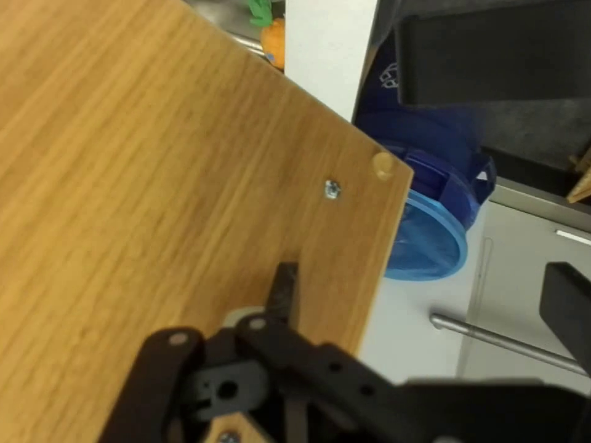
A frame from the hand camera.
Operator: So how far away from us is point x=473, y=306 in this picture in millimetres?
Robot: ~1825 mm
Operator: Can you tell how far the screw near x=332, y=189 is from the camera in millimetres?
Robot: ~176 mm
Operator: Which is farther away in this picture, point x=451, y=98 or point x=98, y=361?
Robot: point x=451, y=98
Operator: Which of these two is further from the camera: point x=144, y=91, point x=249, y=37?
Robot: point x=249, y=37
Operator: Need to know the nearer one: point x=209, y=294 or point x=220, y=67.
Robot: point x=209, y=294
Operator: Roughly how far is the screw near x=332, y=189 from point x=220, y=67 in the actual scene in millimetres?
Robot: ~63 mm
